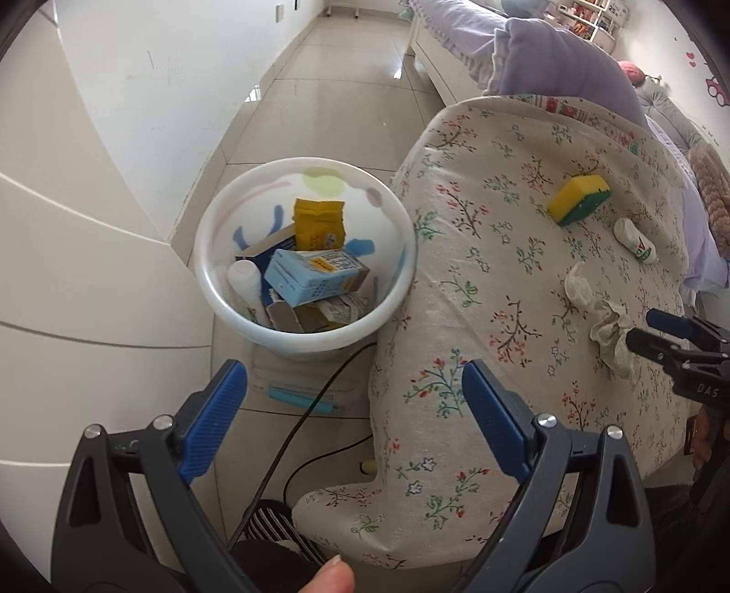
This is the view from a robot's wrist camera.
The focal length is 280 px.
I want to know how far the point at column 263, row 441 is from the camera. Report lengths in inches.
16.1

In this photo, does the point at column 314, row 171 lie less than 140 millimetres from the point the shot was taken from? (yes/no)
No

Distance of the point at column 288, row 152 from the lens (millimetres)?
703

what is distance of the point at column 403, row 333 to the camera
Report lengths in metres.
0.207

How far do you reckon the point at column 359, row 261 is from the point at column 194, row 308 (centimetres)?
27.5

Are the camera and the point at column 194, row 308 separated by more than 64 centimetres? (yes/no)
No

